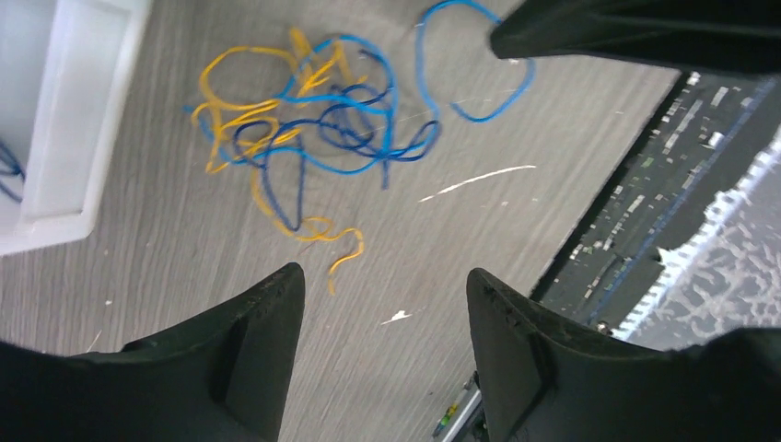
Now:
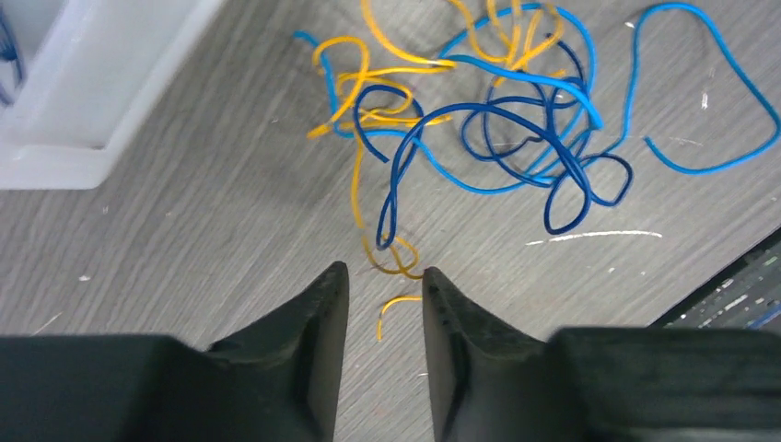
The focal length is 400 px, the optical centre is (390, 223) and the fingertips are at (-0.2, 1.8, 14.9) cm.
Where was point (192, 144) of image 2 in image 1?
[146, 194]
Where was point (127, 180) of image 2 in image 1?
[113, 229]
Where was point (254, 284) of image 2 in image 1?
[225, 280]
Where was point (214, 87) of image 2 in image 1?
[146, 153]
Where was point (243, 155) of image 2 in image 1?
[182, 192]
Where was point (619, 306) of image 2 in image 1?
[528, 230]
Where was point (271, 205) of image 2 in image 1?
[214, 221]
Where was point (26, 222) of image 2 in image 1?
[59, 272]
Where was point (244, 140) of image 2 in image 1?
[179, 182]
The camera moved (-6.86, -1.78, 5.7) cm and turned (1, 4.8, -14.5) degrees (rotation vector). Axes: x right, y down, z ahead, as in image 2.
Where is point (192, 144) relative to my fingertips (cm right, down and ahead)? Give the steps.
Same point in image 1: (146, 194)
Lens distortion: small
Without the rotation = (146, 194) rotated by (-1, -4.8, 14.5) degrees = (114, 132)
Shift in x = 114 - 192 = -78 px
Pixels from centre = 114 - 390 = -276 px
Depth = (focal length * move right - pixels from centre * move ahead) / shift = (400 * (-6.86) - (-276) * 5.7) / (-78) = (-2744 - (-1573.2)) / (-78) = -1170.8 / (-78) = 15.0 cm
Right of the camera = (x - centre x) * depth / focal length = (192 - 390) * 15.0 / 400 = -7.4 cm
Down from the camera = (y - centre y) * depth / focal length = (144 - 223) * 15.0 / 400 = -3.0 cm
Offset = (right, down, depth) - fingertips = (-7.4, -3.0, 15.0) - (-0.2, 1.8, 14.9) = (-7.2, -4.8, 0.1) cm
If I closed now, would that point be between the fingertips? no
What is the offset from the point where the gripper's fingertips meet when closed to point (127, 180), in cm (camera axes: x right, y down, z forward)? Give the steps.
Same point in image 1: (113, 229)
Lens distortion: small
Without the rotation = (113, 229) rotated by (-1, -4.8, 14.5) degrees = (68, 158)
Shift in x = 68 - 127 = -59 px
Pixels from centre = 68 - 390 = -322 px
Depth = (focal length * move right - pixels from centre * move ahead) / shift = (400 * (-6.86) - (-322) * 5.7) / (-59) = (-2744 - (-1835.4)) / (-59) = -908.6 / (-59) = 15.4 cm
Right of the camera ≈ -10.3 cm
Down from the camera ≈ -1.7 cm
Offset = (right, down, depth) - fingertips = (-10.3, -1.7, 15.4) - (-0.2, 1.8, 14.9) = (-10.1, -3.5, 0.5) cm
If I closed now, would that point be between the fingertips? no
